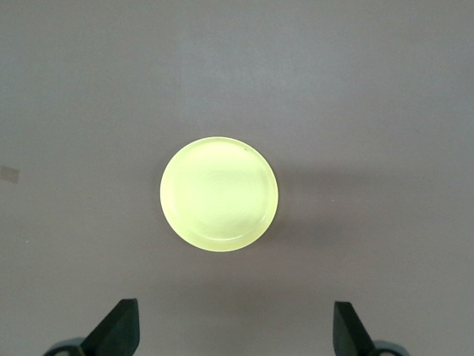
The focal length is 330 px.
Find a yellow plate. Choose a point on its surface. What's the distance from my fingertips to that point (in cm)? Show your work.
Where the fingertips would meet: pixel (239, 308), depth ≈ 16.4 cm
Yellow plate: pixel (218, 186), depth ≈ 53.5 cm
Forward = object depth - fingertip depth = 53.5 - 16.4 = 37.1 cm
Right of the fingertips ≈ -5.8 cm
Down from the fingertips ≈ -6.1 cm
Straight-line distance = sqrt(forward^2 + right^2 + down^2) = sqrt(37.1^2 + (-5.8)^2 + (-6.1)^2) = 38.0 cm
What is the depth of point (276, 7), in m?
0.486
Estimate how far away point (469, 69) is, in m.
0.499
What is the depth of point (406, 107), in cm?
51.1
